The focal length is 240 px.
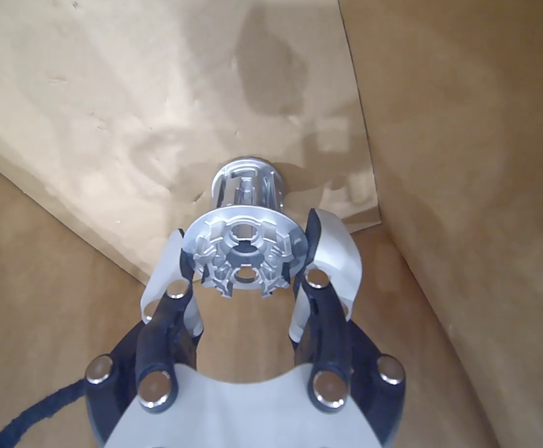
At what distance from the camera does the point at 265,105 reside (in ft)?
0.391

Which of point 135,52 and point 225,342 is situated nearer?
point 135,52

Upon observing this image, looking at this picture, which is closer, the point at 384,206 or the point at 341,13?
the point at 341,13

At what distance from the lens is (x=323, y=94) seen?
117mm

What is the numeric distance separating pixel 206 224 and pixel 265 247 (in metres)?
0.027

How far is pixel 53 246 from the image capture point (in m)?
0.157

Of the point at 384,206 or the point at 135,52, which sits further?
the point at 384,206

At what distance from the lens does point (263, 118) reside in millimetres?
124

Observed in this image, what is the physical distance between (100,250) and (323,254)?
0.190 m

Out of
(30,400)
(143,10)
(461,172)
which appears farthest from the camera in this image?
(30,400)

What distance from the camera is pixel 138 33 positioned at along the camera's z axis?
94 mm

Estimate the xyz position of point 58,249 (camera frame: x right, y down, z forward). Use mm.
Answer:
(-158, 20, 160)

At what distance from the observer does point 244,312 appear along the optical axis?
18.1 centimetres

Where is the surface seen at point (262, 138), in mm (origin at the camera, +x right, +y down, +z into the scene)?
(-5, -47, 132)

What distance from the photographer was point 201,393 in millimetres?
56

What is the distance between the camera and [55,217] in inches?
6.46

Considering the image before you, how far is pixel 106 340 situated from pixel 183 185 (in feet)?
0.456

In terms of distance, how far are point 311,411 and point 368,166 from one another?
0.131 m

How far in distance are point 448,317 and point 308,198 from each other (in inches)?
3.82

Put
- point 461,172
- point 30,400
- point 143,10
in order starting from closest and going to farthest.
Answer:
point 461,172, point 143,10, point 30,400

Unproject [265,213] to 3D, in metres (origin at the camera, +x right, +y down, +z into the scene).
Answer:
(-0.003, -0.004, 0.098)

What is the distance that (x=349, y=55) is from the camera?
0.345ft

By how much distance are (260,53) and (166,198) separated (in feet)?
0.349
